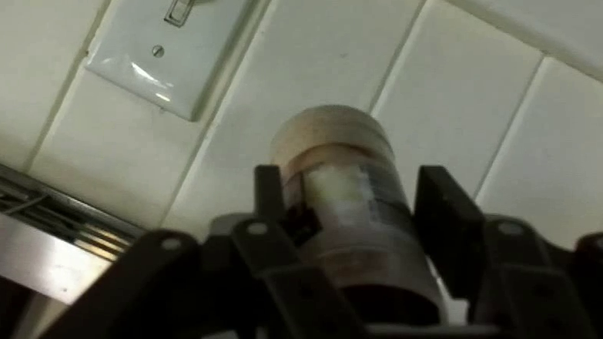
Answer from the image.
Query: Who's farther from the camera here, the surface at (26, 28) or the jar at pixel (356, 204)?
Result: The surface at (26, 28).
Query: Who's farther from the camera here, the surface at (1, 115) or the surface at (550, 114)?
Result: The surface at (550, 114).
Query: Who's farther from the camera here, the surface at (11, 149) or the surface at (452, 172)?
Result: The surface at (452, 172).
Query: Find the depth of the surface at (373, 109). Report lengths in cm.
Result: Around 34.7 cm.
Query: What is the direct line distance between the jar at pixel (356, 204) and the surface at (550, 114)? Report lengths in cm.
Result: Around 25.9 cm.
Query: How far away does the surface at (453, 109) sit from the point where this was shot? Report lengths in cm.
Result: Around 35.6 cm.
